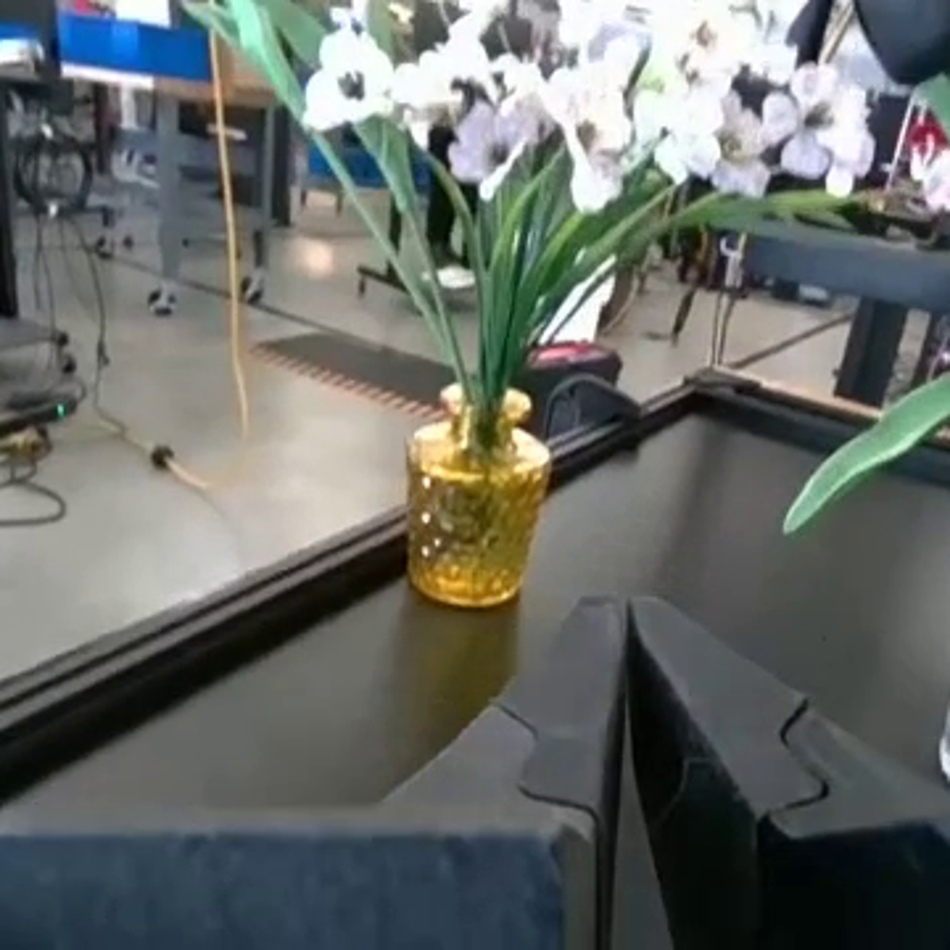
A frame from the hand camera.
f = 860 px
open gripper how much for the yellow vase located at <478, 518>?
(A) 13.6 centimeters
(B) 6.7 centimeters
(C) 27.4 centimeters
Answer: (B)
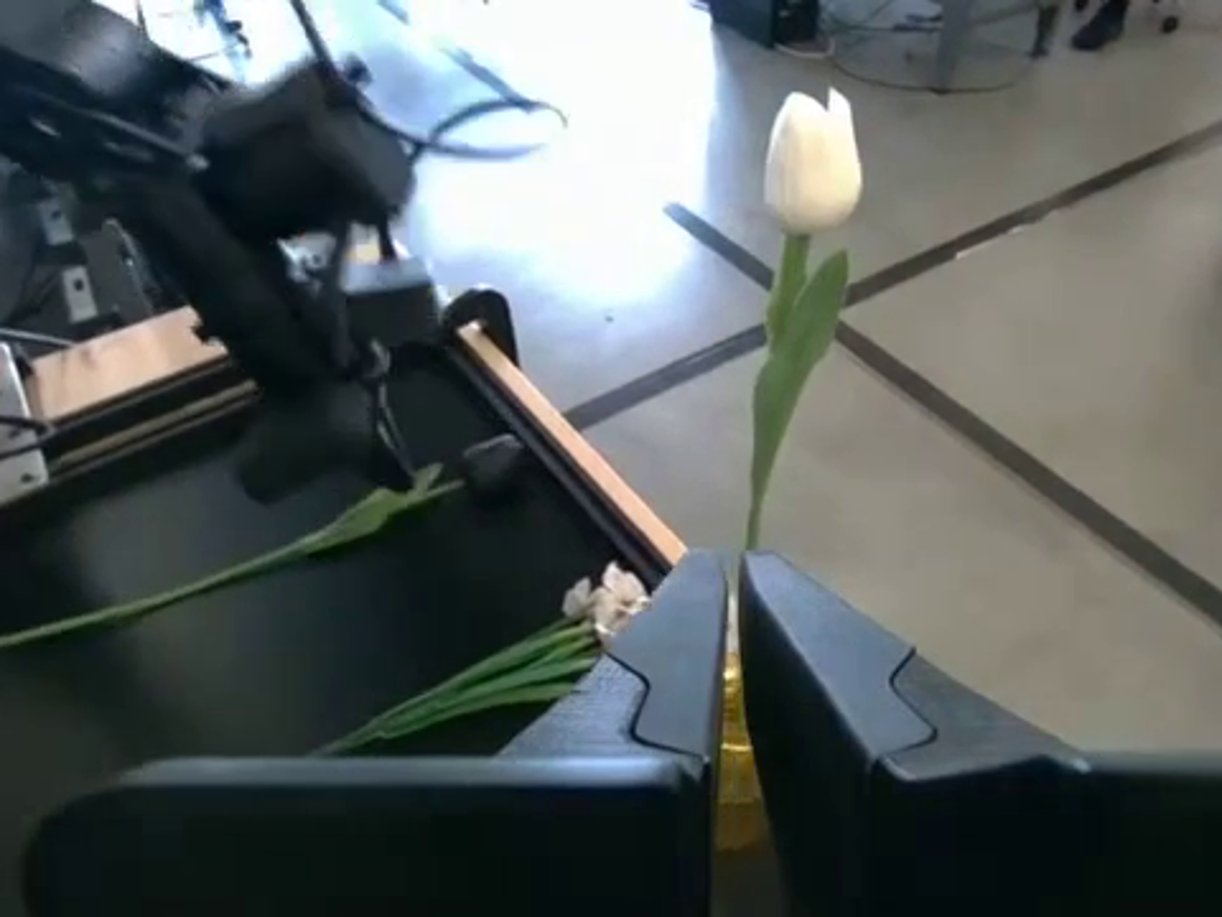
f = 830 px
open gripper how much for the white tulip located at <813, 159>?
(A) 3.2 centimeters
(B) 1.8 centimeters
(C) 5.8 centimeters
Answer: (A)
